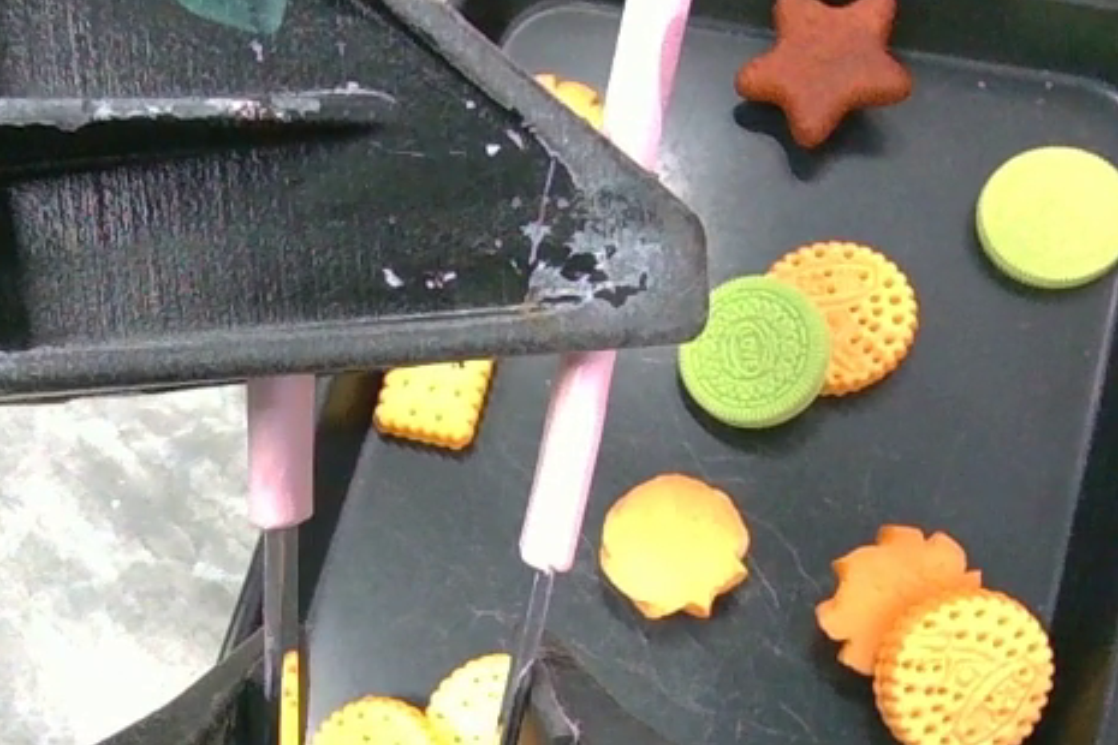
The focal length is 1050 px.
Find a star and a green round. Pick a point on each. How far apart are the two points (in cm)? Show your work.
Star: pixel (830, 73), depth: about 32.2 cm
Green round: pixel (751, 366), depth: about 31.0 cm
Offset in the image plane: about 9.7 cm
Depth offset = 32.2 - 31.0 = 1.2 cm
Total distance = sqrt(offset in the image plane^2 + depth offset^2) = sqrt(9.7^2 + 1.2^2) = 9.8 cm
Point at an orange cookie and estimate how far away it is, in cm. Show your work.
Position in the image: (965, 657)
Edge pixels: (876, 677), (1051, 677)
Apparent size = 1051 - 876 = 175 px
Actual size: about 4.7 cm
Distance = focal length * actual size / apparent size = 1050 * 4.7 / 175 = 28.2 cm
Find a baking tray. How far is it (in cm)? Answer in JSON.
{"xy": [1006, 445], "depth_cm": 30.9}
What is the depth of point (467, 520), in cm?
33.2
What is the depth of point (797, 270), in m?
0.318
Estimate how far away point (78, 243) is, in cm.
9.8
